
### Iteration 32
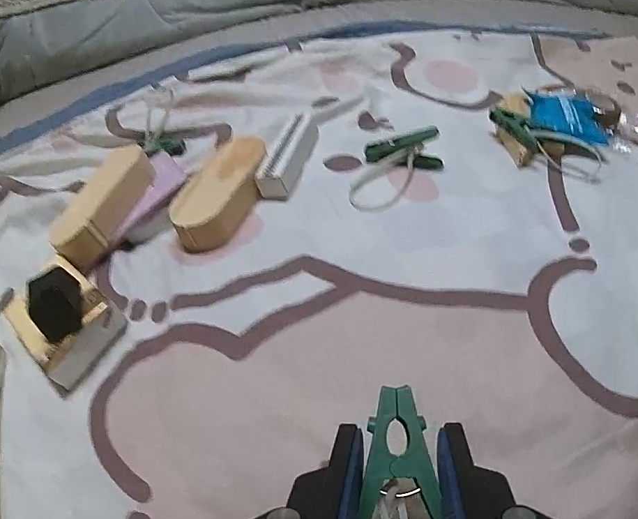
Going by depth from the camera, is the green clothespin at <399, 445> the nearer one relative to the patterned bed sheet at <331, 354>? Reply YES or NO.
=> YES
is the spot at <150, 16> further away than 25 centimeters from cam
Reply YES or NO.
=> YES

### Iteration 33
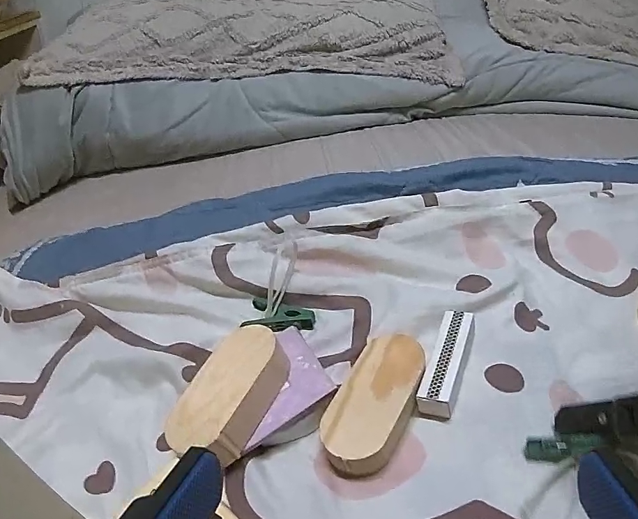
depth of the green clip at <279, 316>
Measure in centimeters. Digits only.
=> 29.9
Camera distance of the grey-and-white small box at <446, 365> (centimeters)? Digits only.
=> 23.4
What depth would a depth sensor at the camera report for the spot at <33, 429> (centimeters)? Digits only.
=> 25.2
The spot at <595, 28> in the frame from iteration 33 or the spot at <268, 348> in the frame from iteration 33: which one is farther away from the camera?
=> spot at <595, 28> in the frame from iteration 33
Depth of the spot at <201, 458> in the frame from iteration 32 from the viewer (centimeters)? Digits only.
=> 16.7
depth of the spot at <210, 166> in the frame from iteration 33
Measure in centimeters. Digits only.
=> 57.0
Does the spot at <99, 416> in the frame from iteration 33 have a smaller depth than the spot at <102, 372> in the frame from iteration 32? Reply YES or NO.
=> NO
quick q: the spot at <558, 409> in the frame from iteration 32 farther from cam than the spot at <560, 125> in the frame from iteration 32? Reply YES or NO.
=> NO
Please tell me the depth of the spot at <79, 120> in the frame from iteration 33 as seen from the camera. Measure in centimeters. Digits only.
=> 53.9
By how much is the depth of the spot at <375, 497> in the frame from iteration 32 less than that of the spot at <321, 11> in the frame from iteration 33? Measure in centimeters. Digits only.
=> 50.7
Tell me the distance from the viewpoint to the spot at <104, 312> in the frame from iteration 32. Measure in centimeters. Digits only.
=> 21.0
